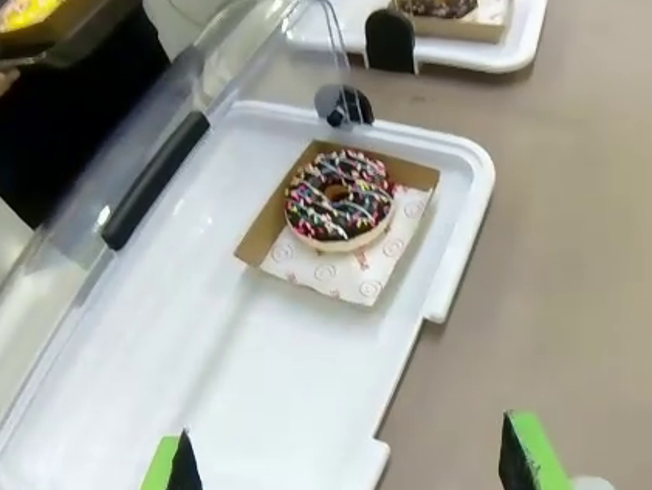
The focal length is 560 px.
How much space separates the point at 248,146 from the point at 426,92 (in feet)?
0.64

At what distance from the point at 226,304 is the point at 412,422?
183 mm

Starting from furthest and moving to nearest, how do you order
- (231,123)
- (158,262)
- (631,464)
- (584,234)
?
(231,123), (158,262), (584,234), (631,464)

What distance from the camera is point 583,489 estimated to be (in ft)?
0.32

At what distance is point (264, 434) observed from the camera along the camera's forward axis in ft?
1.29

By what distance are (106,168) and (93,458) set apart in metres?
0.24

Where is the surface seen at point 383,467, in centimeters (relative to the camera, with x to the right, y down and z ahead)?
(3.8, 14.9, 35.5)

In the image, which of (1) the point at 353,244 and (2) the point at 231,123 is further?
(2) the point at 231,123

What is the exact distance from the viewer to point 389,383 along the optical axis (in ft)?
1.28

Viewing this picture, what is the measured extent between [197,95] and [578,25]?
19.67 inches

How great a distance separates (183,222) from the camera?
0.53 metres

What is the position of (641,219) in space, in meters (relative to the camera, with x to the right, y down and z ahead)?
(0.281, -0.025, 0.444)

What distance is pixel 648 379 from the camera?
1.205ft

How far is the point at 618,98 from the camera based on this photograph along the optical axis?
1.733ft

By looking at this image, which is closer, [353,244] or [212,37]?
[212,37]

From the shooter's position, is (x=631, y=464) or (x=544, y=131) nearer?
(x=631, y=464)

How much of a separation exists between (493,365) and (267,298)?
190mm

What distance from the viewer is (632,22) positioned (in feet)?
1.96

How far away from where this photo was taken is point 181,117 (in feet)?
1.11

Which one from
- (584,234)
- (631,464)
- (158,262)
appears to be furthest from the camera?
(158,262)

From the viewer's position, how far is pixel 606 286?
16.41 inches

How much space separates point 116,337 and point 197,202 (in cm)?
15.1

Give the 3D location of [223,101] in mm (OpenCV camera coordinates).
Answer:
(-64, -89, 338)
